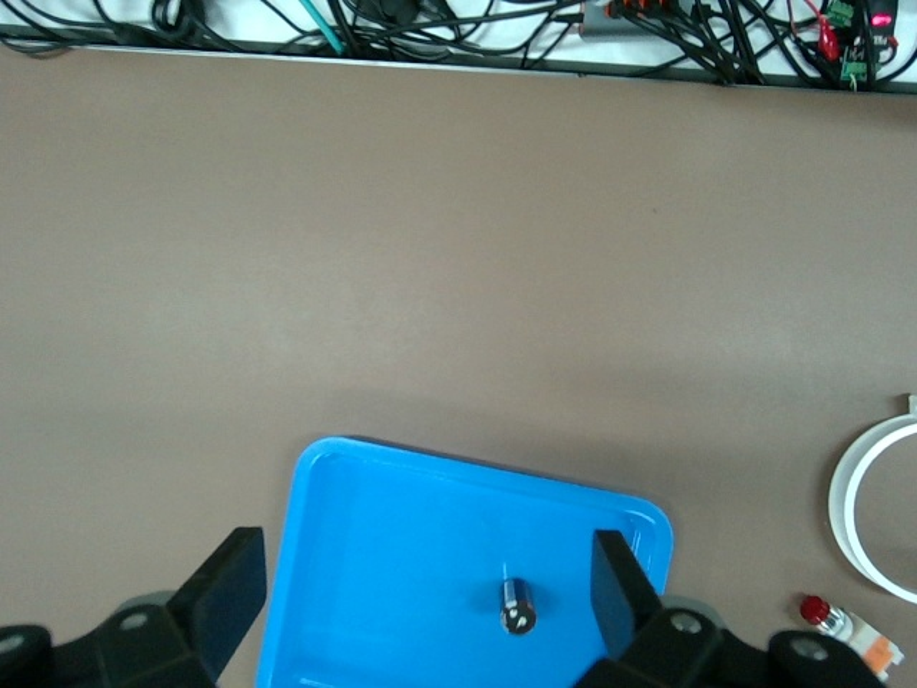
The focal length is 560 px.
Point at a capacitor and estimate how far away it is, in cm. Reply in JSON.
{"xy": [517, 612], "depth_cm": 45.8}
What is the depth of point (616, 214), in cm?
50.5
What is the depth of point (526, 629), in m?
0.46
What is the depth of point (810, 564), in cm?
49.8
